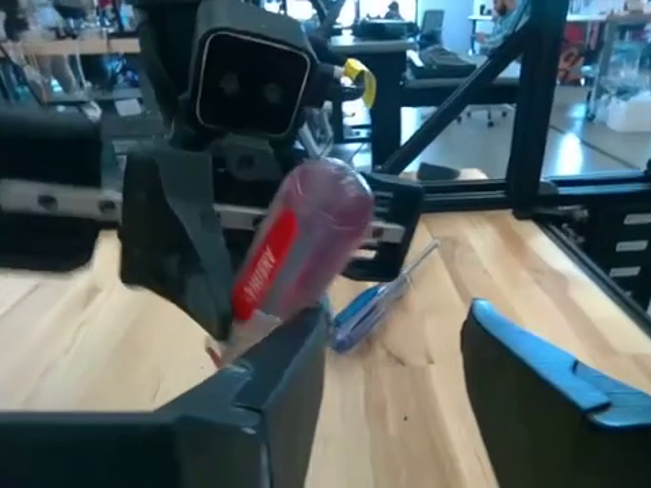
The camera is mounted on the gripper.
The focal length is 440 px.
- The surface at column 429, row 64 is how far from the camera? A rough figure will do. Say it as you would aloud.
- one hundred six centimetres
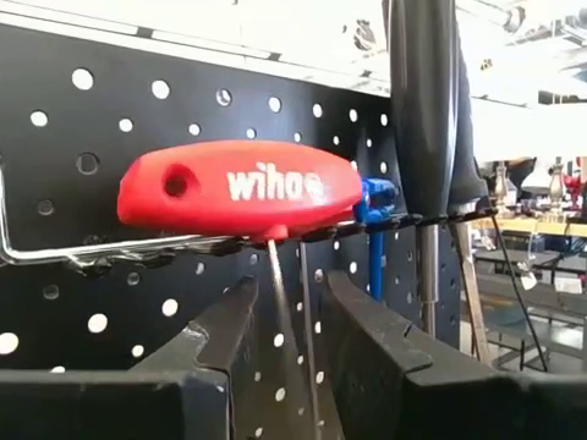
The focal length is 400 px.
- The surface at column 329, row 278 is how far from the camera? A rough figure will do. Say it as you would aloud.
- ten centimetres
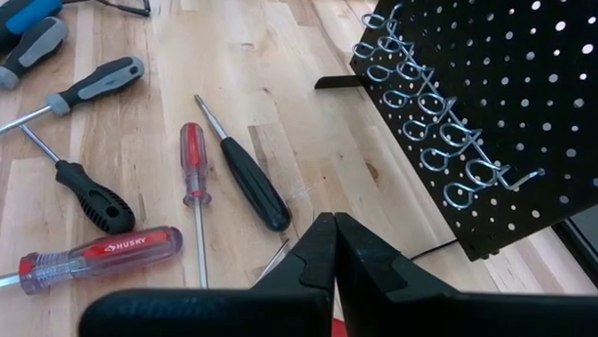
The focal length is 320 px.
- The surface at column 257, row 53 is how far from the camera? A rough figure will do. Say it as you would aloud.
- forty-five centimetres
